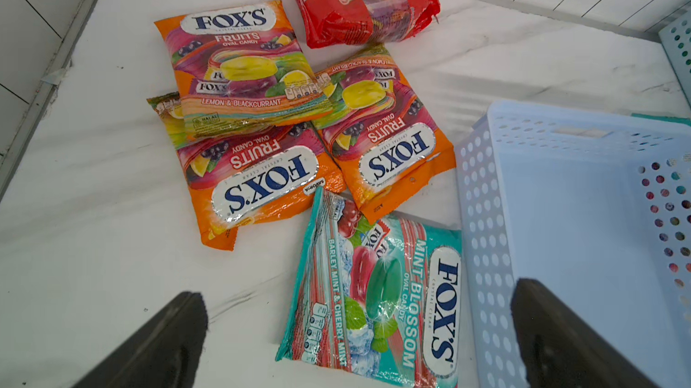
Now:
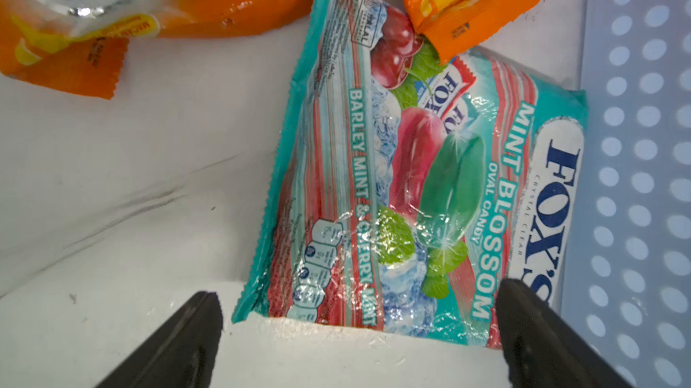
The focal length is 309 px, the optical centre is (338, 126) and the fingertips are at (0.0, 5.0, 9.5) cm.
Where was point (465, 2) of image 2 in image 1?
[381, 194]
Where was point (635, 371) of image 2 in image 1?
out of view
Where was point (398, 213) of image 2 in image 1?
[355, 300]
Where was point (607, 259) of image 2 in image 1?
[487, 331]
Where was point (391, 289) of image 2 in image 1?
[353, 344]
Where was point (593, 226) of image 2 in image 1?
[481, 311]
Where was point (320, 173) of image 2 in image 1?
[317, 280]
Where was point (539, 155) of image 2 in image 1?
[433, 267]
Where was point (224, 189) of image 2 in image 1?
[273, 292]
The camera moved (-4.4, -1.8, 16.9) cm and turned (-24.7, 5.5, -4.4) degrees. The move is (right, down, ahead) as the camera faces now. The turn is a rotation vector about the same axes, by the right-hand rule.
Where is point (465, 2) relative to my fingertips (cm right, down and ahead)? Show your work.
Match in image 1: (381, 194)
Lens distortion: small
Corrected for the turn = (381, 194) rotated by (24.7, -5.5, 4.4) degrees = (350, 61)
Parallax in x = 350 - 465 = -115 px
Pixels from centre = 350 - 338 = 12 px
Depth = (focal length × move right - pixels from centre × move ahead) / parallax = (309 × (-4.4) - 12 × 16.9) / (-115) = (-1359.6 - 202.8) / (-115) = -1562.4 / (-115) = 13.6 cm
Right of the camera ≈ 5.6 cm
Down from the camera ≈ -5.1 cm
From the fingertips = (right, down, depth) - fingertips = (5.6, -5.1, 13.6) - (0.0, 5.0, 9.5) = (5.6, -10.1, 4.1) cm
Would the fingertips close on that exact spot? no
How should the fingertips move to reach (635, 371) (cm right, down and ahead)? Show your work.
Match in image 1: out of view, so can't triangulate
Estimated depth ≈ 14.5 cm
Right of the camera ≈ 14.0 cm
Down from the camera ≈ 10.8 cm
From the fingertips = (right, down, depth) - fingertips = (14.0, 10.8, 14.5) - (0.0, 5.0, 9.5) = (14.0, 5.8, 5.0) cm
Would the fingertips close on that exact spot? no
